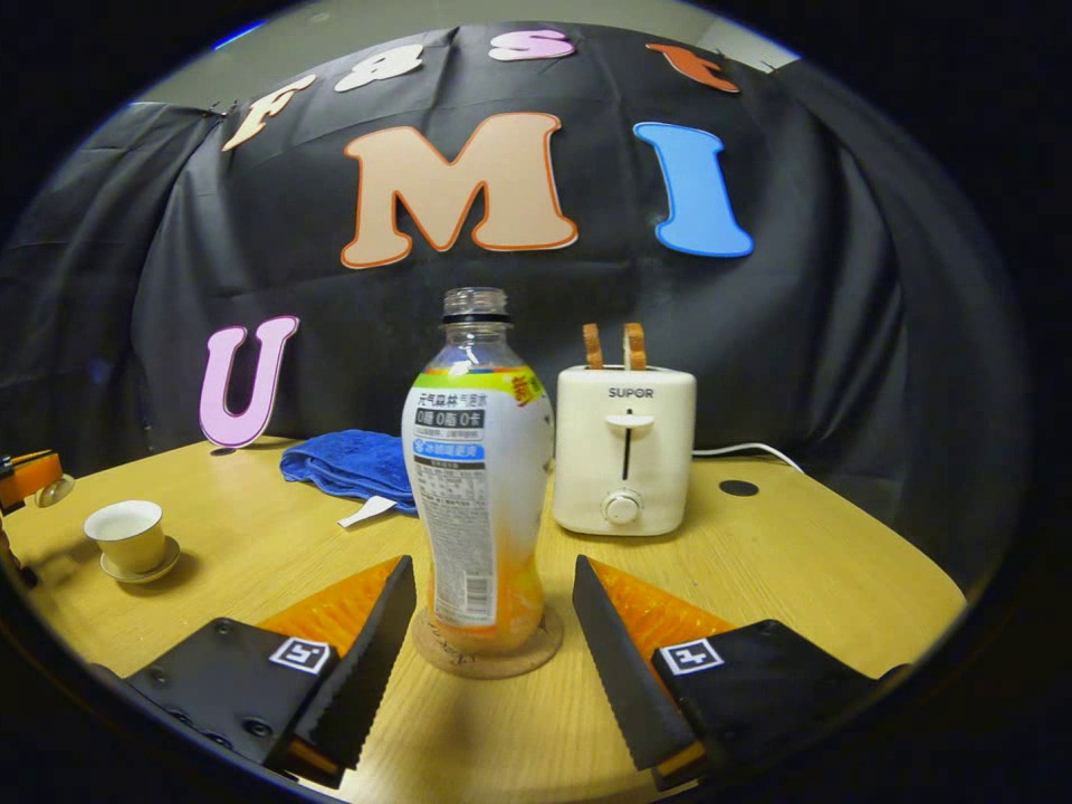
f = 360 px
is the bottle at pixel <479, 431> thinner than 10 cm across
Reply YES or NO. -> YES
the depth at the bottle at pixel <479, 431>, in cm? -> ~12.2 cm
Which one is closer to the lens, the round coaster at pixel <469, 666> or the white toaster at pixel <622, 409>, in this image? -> The round coaster
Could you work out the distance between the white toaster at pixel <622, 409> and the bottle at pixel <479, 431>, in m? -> ~0.183 m
